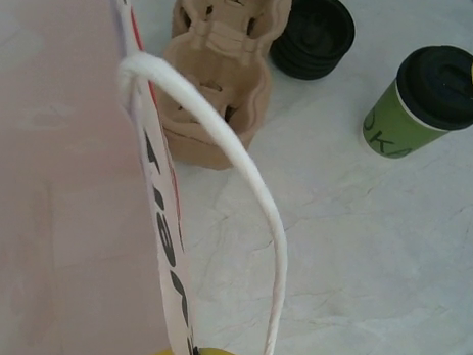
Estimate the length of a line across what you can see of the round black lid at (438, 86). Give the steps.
Real size ≈ 8.1 cm
Endpoints: (431, 47), (447, 129)
Size in pixels = sqrt((447 - 431)^2 + (129 - 47)^2) = 84 px
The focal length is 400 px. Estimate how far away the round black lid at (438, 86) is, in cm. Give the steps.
Depth = focal length * real size / size in pixels = 400 * 8.1 / 84 = 38.6 cm
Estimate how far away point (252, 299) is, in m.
0.411
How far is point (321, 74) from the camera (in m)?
0.476
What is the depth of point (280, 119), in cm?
47.9
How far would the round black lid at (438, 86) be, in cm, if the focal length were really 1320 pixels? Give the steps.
Depth = focal length * real size / size in pixels = 1320 * 8.1 / 84 = 127.3 cm
